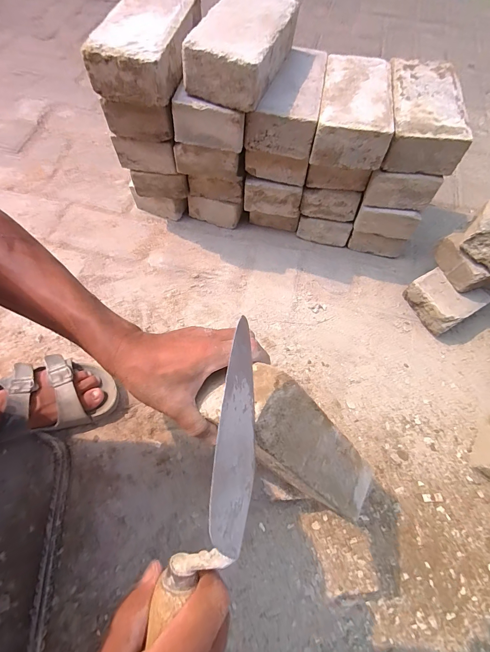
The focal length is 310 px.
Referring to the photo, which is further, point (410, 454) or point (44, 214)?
point (44, 214)

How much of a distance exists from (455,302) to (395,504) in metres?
0.346

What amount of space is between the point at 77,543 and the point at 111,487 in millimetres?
79

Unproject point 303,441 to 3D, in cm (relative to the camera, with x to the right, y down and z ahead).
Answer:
(5.0, 9.9, 26.8)

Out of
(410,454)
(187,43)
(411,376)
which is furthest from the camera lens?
(411,376)

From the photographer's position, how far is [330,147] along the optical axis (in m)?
0.457

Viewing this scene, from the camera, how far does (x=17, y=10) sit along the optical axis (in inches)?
38.76

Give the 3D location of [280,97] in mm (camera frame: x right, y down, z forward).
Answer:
(51, -329, 449)

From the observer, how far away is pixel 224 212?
0.638 meters

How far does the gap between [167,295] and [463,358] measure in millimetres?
565

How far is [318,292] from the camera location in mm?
613

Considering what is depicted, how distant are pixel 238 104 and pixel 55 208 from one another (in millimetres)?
476

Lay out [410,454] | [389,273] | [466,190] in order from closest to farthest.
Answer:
1. [410,454]
2. [389,273]
3. [466,190]

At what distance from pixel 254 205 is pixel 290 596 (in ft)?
2.013

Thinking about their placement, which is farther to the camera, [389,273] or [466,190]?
[466,190]

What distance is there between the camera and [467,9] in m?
1.058

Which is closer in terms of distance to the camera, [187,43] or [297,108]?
[187,43]

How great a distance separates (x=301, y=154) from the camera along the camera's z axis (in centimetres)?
48.3

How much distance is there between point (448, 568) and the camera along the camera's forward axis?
1.404 ft

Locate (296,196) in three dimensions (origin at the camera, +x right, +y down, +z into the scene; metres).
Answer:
(0.093, -0.232, 0.561)

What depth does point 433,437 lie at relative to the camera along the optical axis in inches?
19.81

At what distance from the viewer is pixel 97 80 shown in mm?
425

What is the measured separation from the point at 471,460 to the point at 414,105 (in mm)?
541
